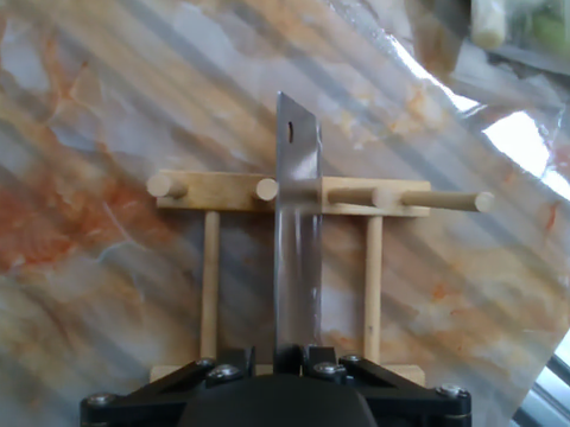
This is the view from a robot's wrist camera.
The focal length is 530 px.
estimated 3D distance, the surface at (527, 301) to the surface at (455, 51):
162 millimeters
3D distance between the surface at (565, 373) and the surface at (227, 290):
222 millimeters
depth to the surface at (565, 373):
343 millimeters
